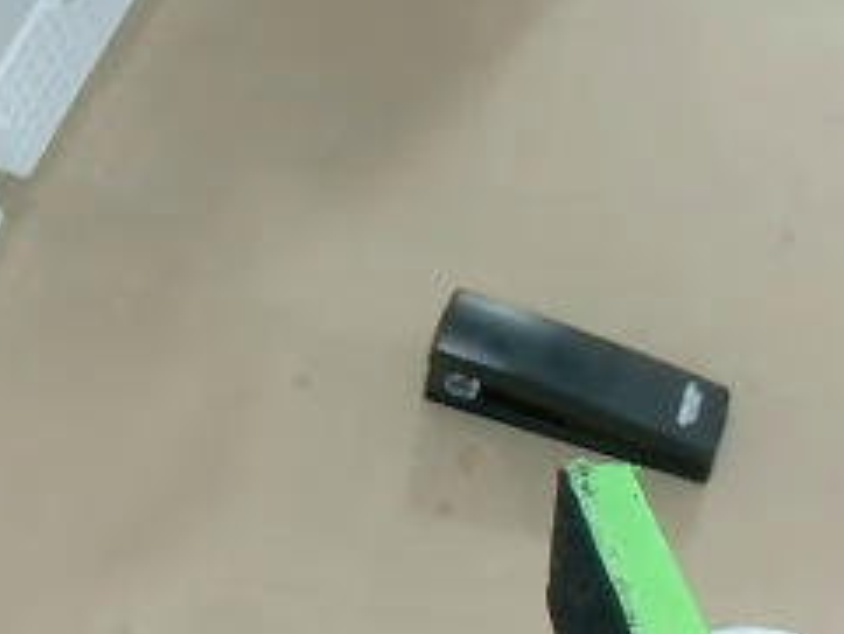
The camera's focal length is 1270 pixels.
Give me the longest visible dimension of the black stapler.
The true length of the black stapler, not its pixel size, is 11 cm.
